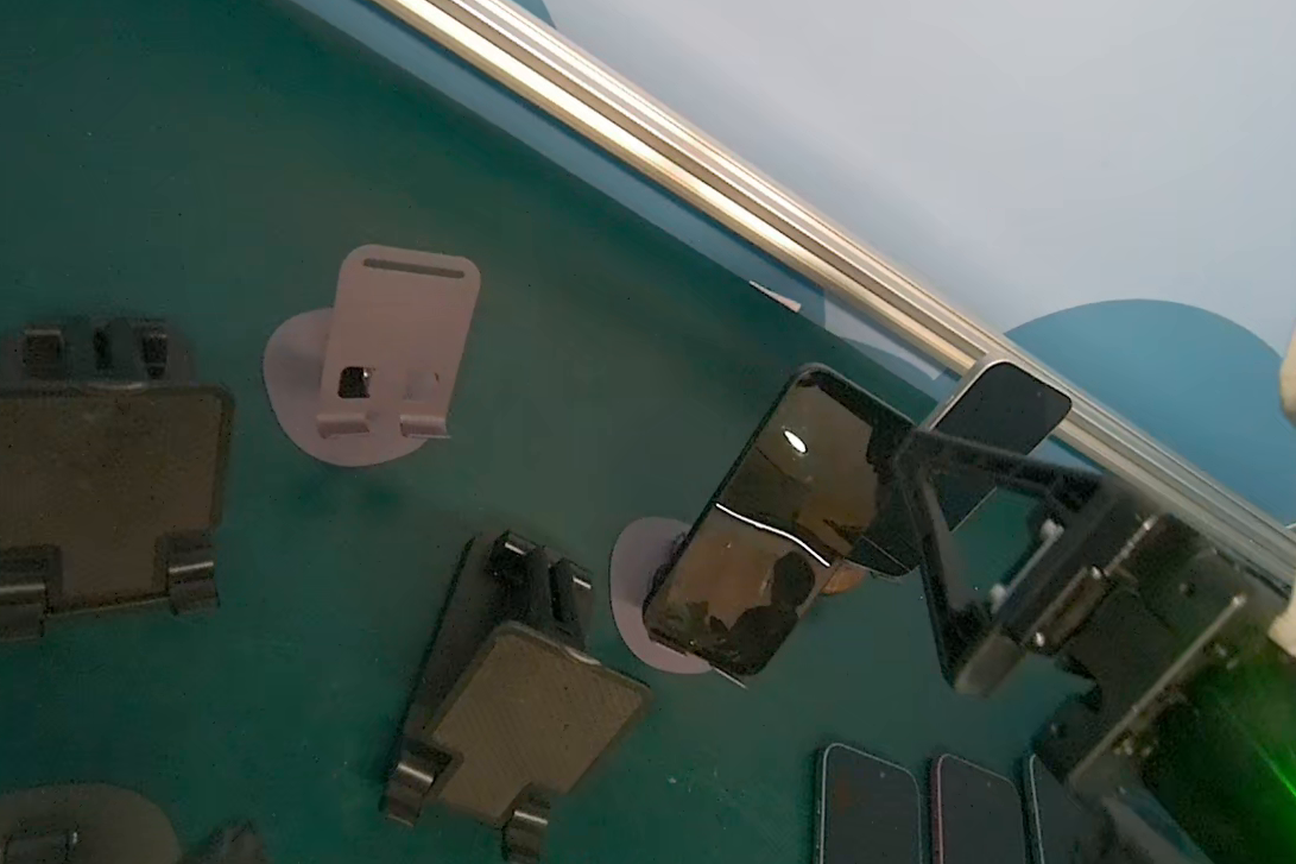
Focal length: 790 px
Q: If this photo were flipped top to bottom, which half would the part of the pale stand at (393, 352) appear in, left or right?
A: left
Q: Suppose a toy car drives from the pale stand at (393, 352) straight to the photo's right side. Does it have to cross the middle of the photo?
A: yes
